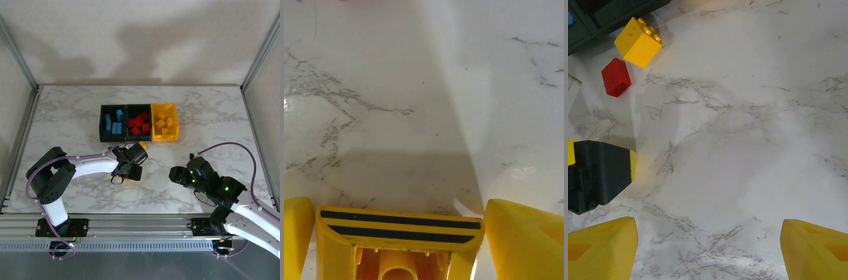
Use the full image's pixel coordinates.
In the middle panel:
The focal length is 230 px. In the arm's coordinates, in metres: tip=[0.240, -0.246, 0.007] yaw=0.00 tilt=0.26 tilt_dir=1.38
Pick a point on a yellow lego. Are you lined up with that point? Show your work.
Yellow lego: pixel (400, 229)
Where the gripper would land: (398, 210)
Offset right in the picture ≈ 0.000 m
Offset up in the picture ≈ 0.003 m
Picture right, in the arm's axes = (cos(yaw), sin(yaw)) = (cos(0.00), sin(0.00)) = (1.000, 0.000)
Picture up, in the arm's axes = (-sin(yaw), cos(yaw)) = (0.000, 1.000)
Move = offset right × picture right + offset up × picture up = 0.000 × (1.000, 0.000) + 0.003 × (0.000, 1.000) = (0.000, 0.003) m
New position = tip + move = (0.240, -0.246) + (0.000, 0.003) = (0.240, -0.243) m
Length of the move = √(0.000² + 0.003²) = 0.003 m
Lined up (within 0.02 m)? 0.003 < 0.02, so yes
